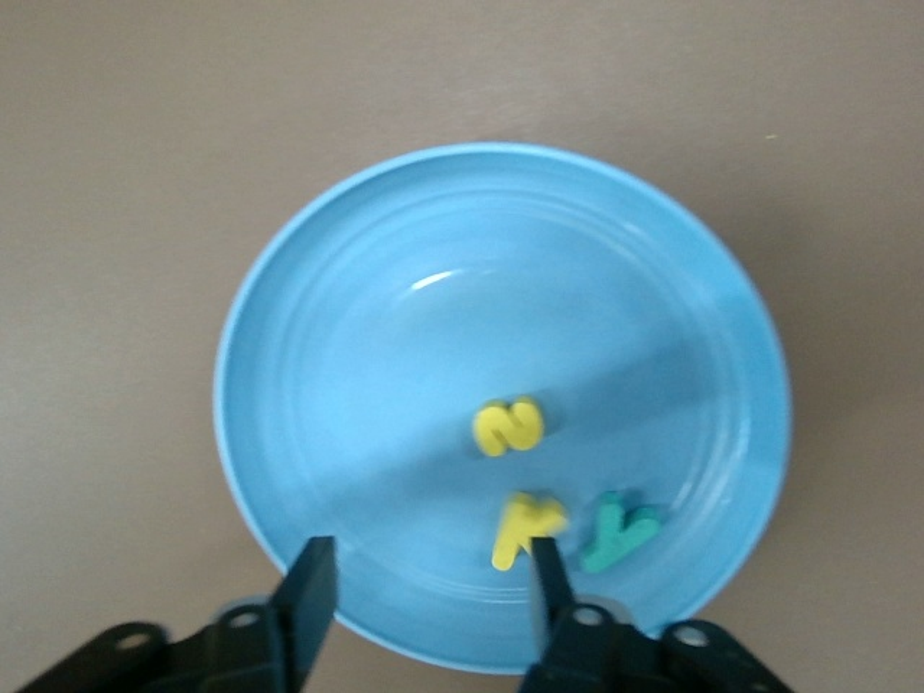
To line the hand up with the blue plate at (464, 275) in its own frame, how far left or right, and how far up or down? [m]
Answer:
The gripper should go 0.009 m to the right and 0.086 m up.
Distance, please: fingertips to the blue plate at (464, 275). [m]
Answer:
I estimate 0.096 m.
